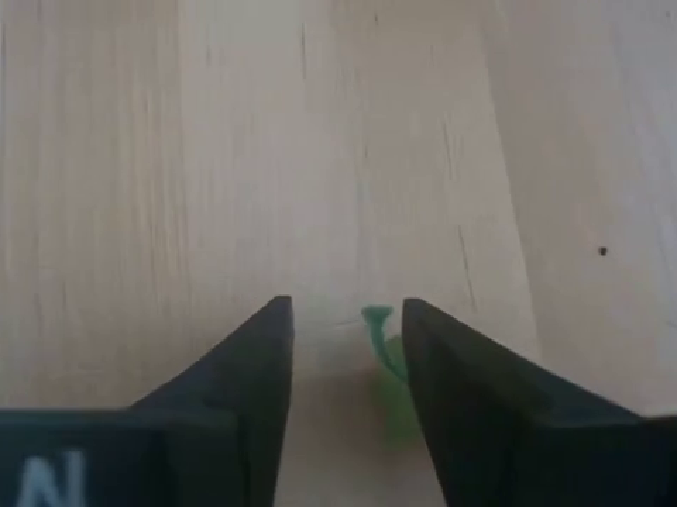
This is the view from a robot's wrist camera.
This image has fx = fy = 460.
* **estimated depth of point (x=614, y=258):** 145 millimeters
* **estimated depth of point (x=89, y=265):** 111 millimeters
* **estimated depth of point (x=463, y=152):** 142 millimeters
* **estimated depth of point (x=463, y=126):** 144 millimeters
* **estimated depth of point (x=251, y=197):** 124 millimeters
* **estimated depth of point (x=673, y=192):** 155 millimeters
